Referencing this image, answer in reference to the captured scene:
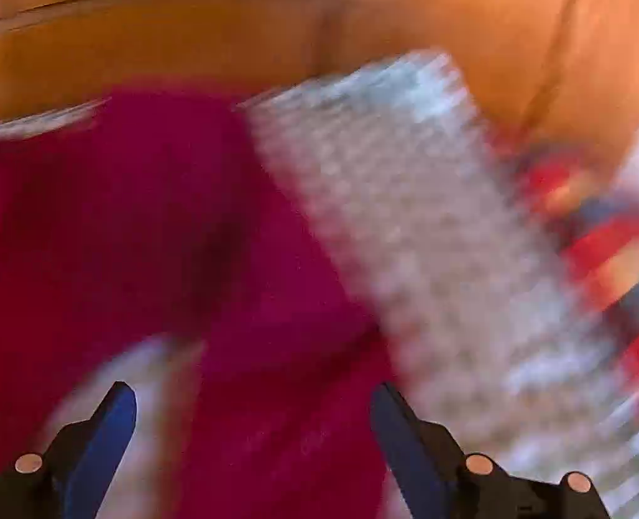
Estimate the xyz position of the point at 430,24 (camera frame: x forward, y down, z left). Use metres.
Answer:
(0.420, -0.304, -0.158)

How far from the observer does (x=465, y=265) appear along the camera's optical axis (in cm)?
28.1

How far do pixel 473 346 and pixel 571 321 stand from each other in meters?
0.10

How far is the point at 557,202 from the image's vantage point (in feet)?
1.09

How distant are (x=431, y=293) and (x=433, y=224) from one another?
7.2cm

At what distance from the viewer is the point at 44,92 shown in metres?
0.37

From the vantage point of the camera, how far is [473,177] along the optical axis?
0.36 m

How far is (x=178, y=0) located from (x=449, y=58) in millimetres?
345

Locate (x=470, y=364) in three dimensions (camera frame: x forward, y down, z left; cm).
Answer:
(22.5, 6.3, -9.8)

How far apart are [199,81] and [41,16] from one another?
0.23 metres

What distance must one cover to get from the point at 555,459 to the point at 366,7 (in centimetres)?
48.2

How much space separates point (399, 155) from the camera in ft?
1.20

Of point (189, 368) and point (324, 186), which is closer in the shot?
point (189, 368)

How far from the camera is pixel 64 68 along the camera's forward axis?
1.171 feet

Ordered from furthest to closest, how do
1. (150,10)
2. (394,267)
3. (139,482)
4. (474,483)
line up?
1. (150,10)
2. (394,267)
3. (139,482)
4. (474,483)

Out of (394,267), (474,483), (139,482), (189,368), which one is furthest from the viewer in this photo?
(394,267)

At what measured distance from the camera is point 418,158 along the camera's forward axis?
1.206 ft

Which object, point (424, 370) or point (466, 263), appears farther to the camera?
point (466, 263)

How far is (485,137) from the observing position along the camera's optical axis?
417 millimetres

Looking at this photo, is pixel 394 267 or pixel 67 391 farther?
pixel 394 267

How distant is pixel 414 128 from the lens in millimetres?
408

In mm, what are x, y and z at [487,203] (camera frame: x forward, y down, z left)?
(335, -54, -159)

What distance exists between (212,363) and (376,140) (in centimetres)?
28.3
